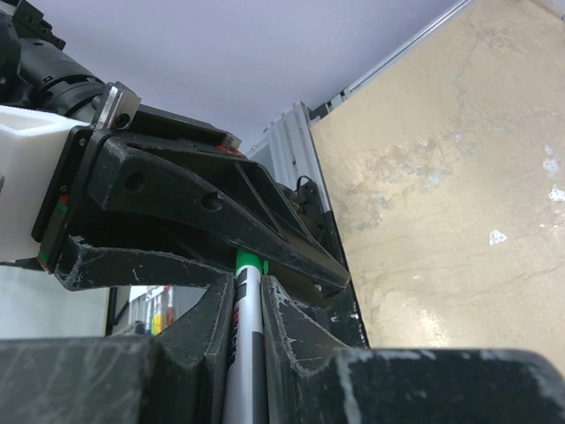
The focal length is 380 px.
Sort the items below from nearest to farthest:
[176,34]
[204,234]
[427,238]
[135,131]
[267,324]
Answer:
[267,324]
[135,131]
[204,234]
[427,238]
[176,34]

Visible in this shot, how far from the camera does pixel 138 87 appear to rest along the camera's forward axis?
659 mm

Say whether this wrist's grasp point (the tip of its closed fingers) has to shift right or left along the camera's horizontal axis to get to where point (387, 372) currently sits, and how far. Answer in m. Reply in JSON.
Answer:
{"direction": "right", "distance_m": 0.022}

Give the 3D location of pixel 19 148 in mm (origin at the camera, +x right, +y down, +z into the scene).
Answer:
(-82, -20, 113)

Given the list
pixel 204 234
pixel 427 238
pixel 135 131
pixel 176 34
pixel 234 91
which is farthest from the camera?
pixel 234 91

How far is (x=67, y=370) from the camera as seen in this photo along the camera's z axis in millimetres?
31

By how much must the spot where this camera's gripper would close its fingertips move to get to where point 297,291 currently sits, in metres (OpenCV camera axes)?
(0.020, 0.010, 0.037)

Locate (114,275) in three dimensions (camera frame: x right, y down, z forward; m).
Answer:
(-0.066, 0.025, 0.146)

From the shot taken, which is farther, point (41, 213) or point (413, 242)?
point (413, 242)

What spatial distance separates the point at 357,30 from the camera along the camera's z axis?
644 millimetres

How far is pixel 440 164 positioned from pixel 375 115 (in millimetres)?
151

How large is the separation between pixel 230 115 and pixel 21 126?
0.647 metres

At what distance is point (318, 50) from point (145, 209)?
1.981 feet

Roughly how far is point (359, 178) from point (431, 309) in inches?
8.67

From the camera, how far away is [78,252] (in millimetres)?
131

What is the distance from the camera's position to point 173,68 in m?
0.642

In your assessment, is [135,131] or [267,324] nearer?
[267,324]

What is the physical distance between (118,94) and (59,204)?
0.046 m

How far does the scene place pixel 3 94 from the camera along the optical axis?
0.529 feet

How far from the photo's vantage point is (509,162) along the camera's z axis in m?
0.446

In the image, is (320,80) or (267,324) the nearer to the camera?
(267,324)

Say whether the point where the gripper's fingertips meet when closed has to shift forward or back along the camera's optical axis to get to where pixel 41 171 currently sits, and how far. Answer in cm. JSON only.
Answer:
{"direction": "back", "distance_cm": 2.3}

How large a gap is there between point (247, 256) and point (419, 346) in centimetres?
33.9

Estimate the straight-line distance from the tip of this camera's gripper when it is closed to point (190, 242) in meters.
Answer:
0.037

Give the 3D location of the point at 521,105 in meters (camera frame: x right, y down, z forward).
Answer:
(0.275, -0.123, 0.462)

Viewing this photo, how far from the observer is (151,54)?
616mm

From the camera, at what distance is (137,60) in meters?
0.619
